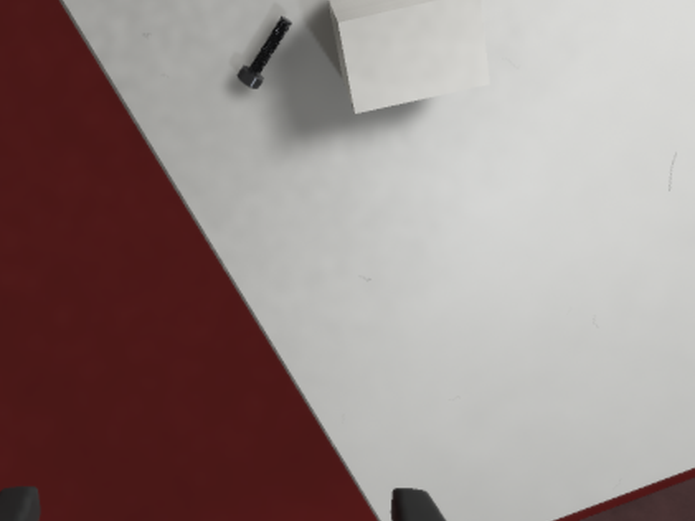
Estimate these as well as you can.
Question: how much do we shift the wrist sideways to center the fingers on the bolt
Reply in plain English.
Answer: The lateral offset of the bolt from the gripper fingertips is 3 mm right.

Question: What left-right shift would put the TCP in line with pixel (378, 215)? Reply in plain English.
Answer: The left-right offset of pixel (378, 215) with respect to the end effector is 60 mm right.

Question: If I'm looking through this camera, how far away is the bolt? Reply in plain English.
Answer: The camera is separated from the bolt by 395 mm.

